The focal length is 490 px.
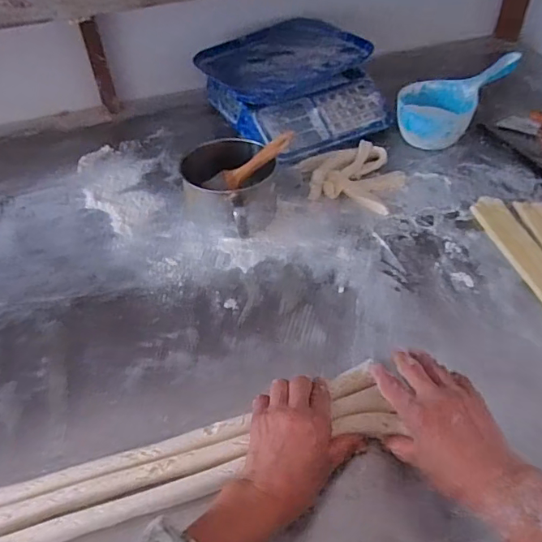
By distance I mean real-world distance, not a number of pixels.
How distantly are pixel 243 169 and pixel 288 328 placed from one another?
26.4 centimetres

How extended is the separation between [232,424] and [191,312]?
7.11 inches

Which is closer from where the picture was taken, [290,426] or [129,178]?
[290,426]

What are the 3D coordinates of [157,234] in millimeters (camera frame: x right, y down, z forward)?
(-174, -55, 757)

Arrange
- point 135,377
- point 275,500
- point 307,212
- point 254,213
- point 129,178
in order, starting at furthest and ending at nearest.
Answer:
point 129,178, point 307,212, point 254,213, point 135,377, point 275,500

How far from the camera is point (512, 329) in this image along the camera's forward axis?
59.4 cm

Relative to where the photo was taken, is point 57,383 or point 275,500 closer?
point 275,500

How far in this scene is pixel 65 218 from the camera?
793mm

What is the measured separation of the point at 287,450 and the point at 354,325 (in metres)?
0.219

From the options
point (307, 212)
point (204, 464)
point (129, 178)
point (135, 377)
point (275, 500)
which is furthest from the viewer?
point (129, 178)

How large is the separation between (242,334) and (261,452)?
185mm

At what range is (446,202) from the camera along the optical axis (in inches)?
30.91

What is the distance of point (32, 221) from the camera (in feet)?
2.601

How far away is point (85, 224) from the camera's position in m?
0.786

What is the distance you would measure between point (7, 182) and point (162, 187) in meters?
0.293

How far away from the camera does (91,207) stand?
81.4 cm

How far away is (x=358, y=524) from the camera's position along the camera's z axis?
451 millimetres

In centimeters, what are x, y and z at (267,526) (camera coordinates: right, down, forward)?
(-0.3, 20.8, 40.2)

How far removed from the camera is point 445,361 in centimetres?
58.2

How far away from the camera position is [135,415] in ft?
1.748

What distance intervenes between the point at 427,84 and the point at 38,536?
914 mm

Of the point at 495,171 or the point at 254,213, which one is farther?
the point at 495,171

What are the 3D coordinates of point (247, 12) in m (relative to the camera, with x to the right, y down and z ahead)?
(-0.056, -0.628, 1.198)
